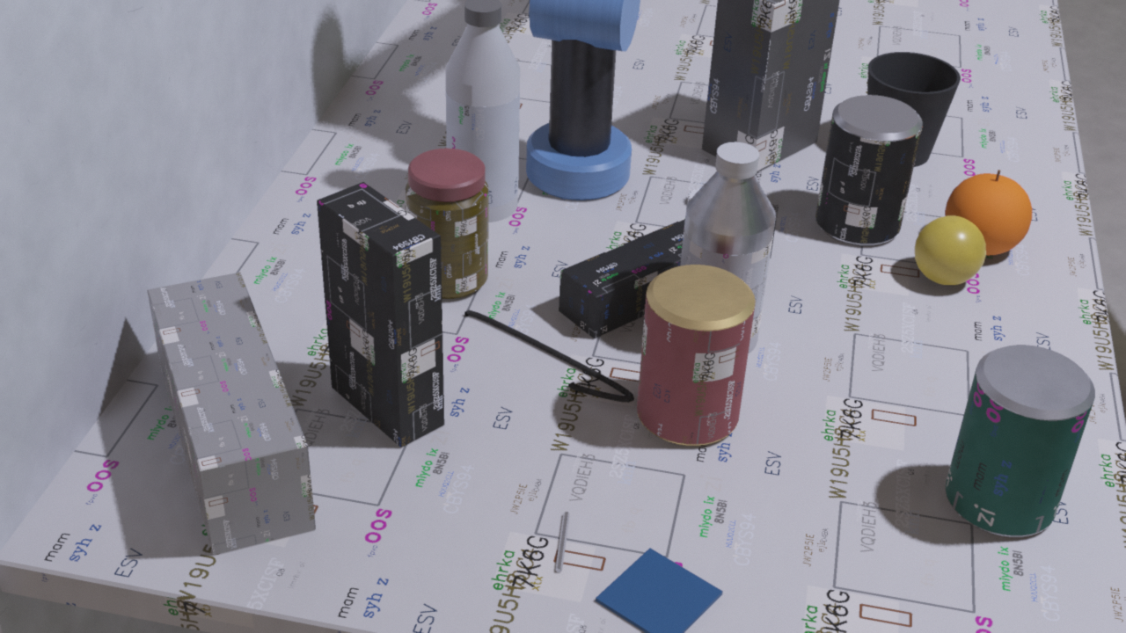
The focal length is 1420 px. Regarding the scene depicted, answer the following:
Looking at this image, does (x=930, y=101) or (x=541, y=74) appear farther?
(x=541, y=74)

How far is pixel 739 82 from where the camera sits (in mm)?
1271

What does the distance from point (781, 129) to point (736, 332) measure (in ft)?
1.342

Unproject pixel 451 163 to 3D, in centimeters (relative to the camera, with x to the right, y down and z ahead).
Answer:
(-8.6, -11.8, 109.7)

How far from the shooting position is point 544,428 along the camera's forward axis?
1.013m

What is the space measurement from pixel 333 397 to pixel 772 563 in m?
0.339

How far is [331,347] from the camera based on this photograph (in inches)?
39.96

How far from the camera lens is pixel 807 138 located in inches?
52.94

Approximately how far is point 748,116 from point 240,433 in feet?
1.950

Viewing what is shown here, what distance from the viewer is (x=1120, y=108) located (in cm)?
297.2

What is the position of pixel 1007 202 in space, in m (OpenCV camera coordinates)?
(0.366, -0.094, 1.171)

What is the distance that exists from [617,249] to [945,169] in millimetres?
382

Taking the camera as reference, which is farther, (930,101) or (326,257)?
(930,101)

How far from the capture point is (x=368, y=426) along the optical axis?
39.69 inches

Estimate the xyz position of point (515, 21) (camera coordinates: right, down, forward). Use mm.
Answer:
(-51, -322, 1553)

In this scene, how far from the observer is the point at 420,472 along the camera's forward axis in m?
0.972

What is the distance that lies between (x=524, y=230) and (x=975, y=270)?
0.374m

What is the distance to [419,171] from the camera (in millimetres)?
1084

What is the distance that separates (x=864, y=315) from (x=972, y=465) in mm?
235

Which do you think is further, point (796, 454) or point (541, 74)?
point (541, 74)

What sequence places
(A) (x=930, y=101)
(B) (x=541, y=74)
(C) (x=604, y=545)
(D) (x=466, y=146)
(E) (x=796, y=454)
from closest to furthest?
(C) (x=604, y=545) → (E) (x=796, y=454) → (D) (x=466, y=146) → (A) (x=930, y=101) → (B) (x=541, y=74)

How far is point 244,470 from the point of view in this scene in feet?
2.865

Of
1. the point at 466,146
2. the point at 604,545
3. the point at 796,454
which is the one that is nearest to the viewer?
the point at 604,545
